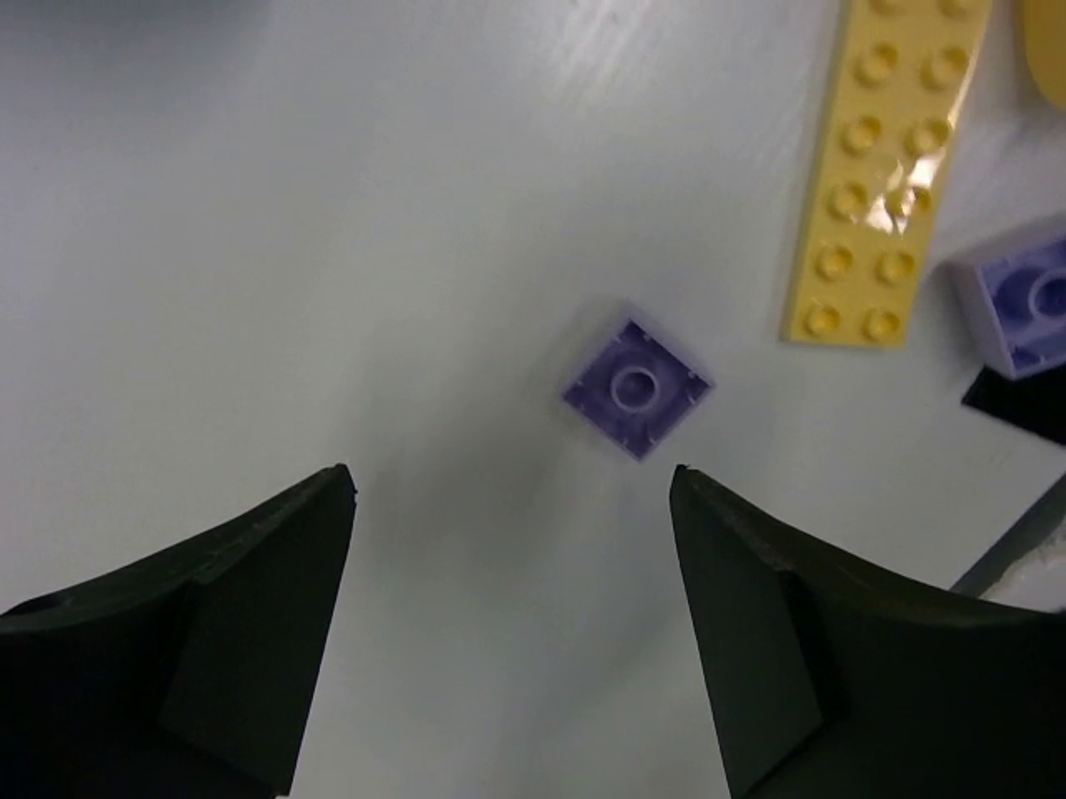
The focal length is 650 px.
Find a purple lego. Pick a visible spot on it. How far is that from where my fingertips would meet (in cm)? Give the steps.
Where the fingertips would meet: at (509, 481), depth ≈ 14.9 cm
Purple lego: at (638, 390), depth ≈ 18.0 cm
Ahead = object depth − fingertip depth = 18.0 − 14.9 = 3.1 cm
Right of the fingertips ≈ 3.4 cm
Down from the fingertips ≈ -2.1 cm
Distance = √(ahead² + right² + down²) = √(3.1² + 3.4² + (-2.1)²) = 5.1 cm
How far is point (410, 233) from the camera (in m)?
0.191
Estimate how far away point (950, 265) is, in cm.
17.7
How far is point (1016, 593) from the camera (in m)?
0.208
